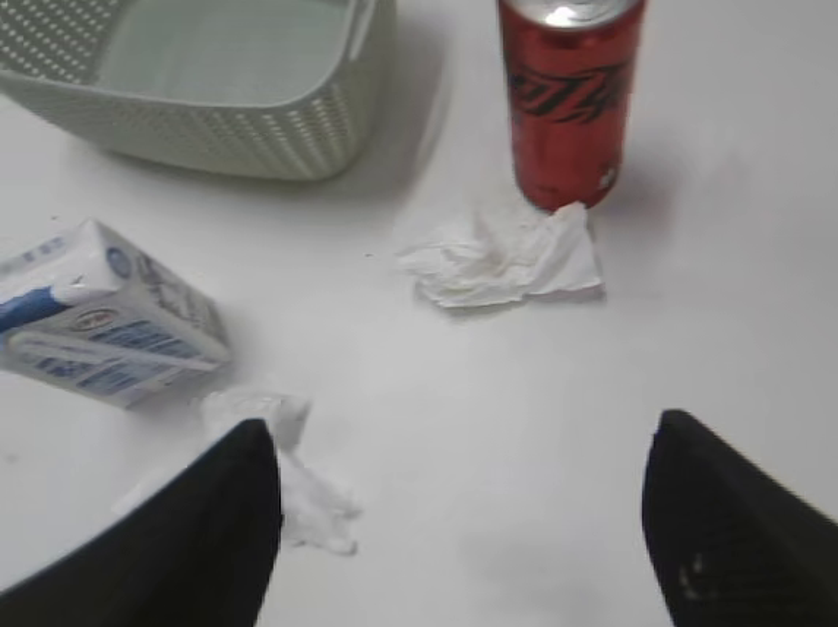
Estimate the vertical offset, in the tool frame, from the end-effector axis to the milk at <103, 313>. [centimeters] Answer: Down by 4.3 centimetres
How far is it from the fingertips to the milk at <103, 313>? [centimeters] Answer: 22.6 centimetres
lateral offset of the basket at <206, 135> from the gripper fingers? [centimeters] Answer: Left by 11.8 centimetres
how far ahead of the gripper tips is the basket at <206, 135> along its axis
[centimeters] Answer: 25.4 centimetres
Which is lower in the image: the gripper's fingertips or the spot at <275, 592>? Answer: The spot at <275, 592>
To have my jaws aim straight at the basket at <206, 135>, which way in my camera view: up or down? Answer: Up
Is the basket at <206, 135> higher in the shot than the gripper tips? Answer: Yes
